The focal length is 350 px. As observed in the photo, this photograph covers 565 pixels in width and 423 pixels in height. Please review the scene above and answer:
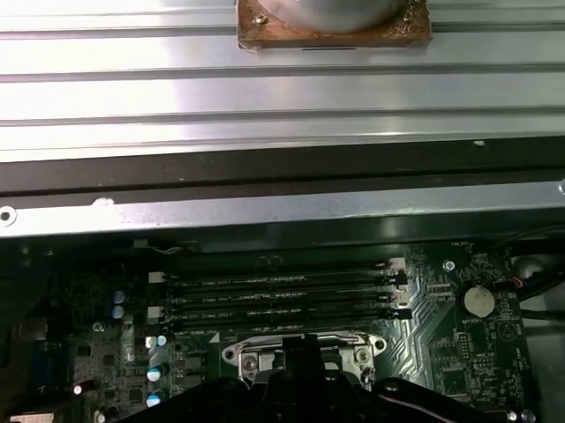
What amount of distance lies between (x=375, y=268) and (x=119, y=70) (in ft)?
0.817

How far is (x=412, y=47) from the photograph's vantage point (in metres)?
0.287

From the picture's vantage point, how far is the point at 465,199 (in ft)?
0.283

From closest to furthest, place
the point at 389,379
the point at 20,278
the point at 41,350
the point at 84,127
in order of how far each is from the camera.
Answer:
the point at 389,379 → the point at 20,278 → the point at 41,350 → the point at 84,127

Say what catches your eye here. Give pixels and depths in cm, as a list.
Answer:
- round coin battery [479,300]: 22.2 cm

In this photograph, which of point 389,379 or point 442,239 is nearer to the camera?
point 389,379

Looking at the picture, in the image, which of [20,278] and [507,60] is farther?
[507,60]

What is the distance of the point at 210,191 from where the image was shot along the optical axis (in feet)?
0.278

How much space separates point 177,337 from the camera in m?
0.218

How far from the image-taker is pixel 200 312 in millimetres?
221

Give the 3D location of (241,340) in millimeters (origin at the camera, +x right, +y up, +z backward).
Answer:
(-25, -79, -219)

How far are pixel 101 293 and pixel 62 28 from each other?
0.222m

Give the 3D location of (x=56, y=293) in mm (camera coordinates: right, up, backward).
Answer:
(-142, -50, -219)

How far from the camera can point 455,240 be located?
0.234 meters

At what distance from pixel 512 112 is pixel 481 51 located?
0.058m

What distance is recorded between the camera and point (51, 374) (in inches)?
8.16

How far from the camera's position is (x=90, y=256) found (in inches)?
8.17

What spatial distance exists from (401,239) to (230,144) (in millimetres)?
142
